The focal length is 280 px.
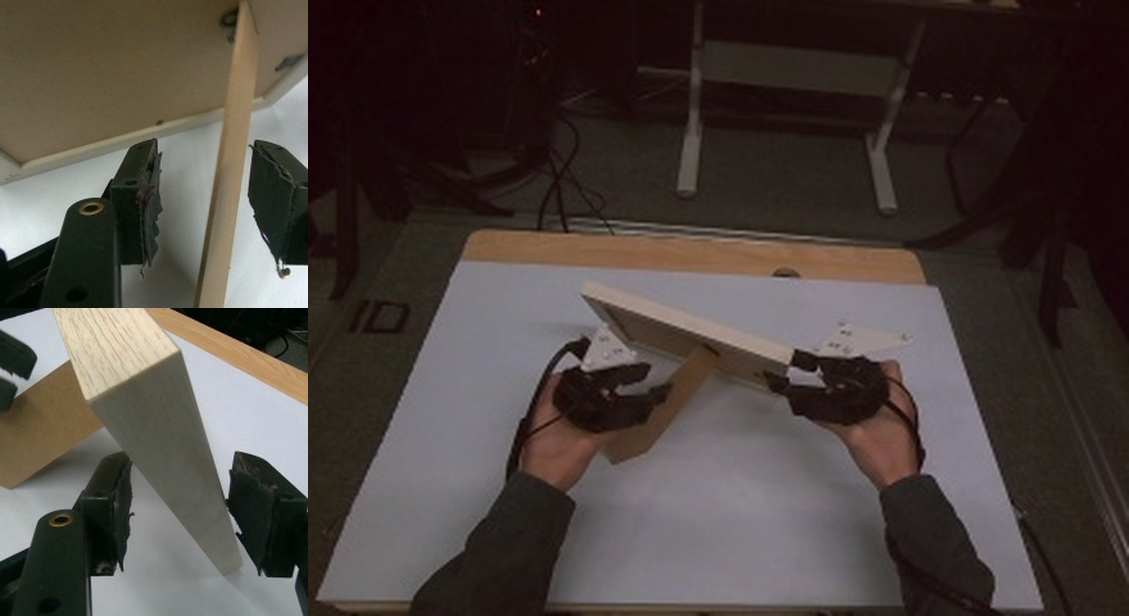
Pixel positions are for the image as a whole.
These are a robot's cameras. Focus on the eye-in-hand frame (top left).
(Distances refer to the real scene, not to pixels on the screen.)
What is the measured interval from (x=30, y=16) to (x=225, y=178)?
0.278ft

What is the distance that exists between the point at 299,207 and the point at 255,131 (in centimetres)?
18.8

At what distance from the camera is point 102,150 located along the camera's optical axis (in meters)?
0.226

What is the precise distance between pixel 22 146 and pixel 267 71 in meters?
0.171

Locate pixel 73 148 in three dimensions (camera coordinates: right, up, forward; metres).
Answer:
(-0.059, 0.004, 0.213)

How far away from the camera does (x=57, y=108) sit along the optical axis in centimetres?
15.3

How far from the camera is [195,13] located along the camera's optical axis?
11.5 centimetres

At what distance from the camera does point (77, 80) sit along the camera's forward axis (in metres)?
0.136

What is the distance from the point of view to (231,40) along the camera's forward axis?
13.3cm

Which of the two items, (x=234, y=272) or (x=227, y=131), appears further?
(x=234, y=272)

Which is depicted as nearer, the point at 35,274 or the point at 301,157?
the point at 35,274

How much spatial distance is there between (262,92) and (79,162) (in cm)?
16.4

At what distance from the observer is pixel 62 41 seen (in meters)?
0.110

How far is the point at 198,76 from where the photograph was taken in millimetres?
166

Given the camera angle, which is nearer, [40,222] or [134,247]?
[134,247]

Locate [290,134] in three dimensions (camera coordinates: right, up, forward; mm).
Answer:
(126, 18, 245)

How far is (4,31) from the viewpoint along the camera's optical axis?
0.323 ft

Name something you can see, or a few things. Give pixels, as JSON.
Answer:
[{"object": "leg", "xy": [228, 180]}]
